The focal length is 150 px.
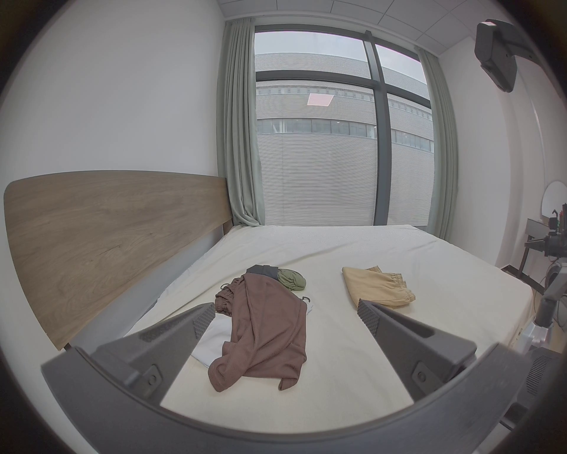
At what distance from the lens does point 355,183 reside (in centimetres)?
153.2

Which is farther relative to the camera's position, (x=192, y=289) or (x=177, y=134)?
(x=177, y=134)

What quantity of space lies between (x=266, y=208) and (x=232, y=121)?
89.0 cm

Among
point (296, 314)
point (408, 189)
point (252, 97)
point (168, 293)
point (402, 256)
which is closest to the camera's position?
point (296, 314)

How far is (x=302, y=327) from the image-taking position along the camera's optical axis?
0.396 m

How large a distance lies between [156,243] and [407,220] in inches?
87.45

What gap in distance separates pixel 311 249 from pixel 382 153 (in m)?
1.366

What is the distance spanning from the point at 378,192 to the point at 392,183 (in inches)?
7.48

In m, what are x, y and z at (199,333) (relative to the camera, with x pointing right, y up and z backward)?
(-0.050, -0.063, -0.072)

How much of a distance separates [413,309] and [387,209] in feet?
4.449

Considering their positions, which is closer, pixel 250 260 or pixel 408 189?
pixel 250 260

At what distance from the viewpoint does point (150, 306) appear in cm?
42.3

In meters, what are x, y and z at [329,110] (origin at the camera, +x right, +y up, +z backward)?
(0.477, 1.223, -1.320)

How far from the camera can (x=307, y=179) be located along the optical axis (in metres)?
1.510

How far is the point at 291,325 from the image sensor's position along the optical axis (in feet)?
1.259

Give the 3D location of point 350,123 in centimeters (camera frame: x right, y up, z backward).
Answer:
(71.3, 110.9, -135.5)

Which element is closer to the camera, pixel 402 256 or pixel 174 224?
pixel 174 224

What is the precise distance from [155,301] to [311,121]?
1.814 m

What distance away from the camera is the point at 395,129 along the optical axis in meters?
1.279

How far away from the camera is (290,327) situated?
378 mm

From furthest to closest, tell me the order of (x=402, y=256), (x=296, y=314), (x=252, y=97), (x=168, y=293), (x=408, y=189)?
(x=408, y=189)
(x=252, y=97)
(x=402, y=256)
(x=168, y=293)
(x=296, y=314)

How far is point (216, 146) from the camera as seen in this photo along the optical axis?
1202 mm

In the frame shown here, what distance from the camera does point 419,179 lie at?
1.387m
